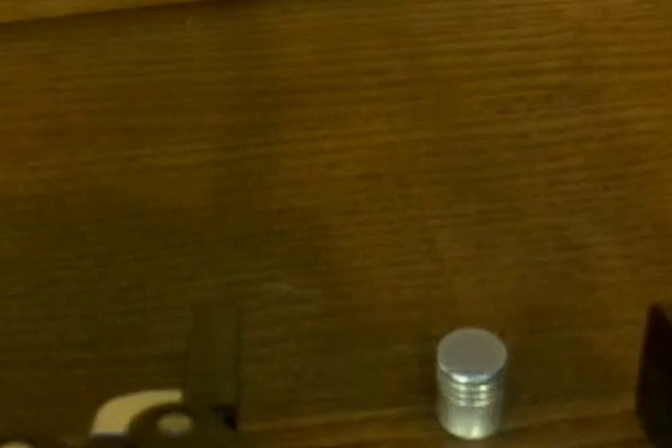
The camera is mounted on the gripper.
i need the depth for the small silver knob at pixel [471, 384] Around 17.3 cm.
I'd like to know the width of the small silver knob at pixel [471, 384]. Best guess: 1.2 cm.
